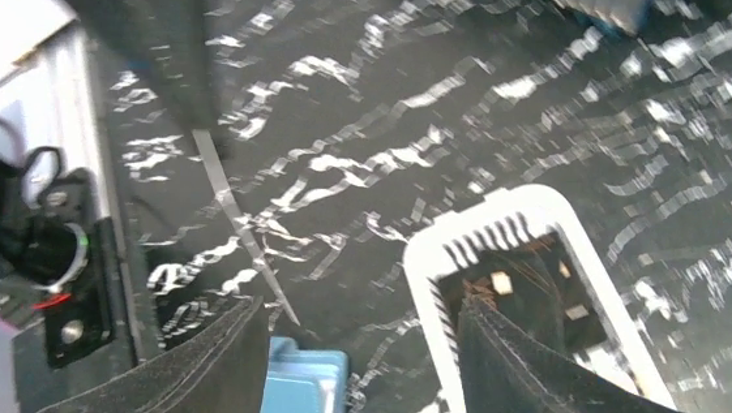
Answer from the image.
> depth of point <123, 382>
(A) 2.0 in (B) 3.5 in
B
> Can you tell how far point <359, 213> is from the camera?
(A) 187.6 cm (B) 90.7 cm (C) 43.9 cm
C
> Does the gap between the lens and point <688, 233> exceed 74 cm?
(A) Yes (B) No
B
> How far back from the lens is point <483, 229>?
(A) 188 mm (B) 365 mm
B
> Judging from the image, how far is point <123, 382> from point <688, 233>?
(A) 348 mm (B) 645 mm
A
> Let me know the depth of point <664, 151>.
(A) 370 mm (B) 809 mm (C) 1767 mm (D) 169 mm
A
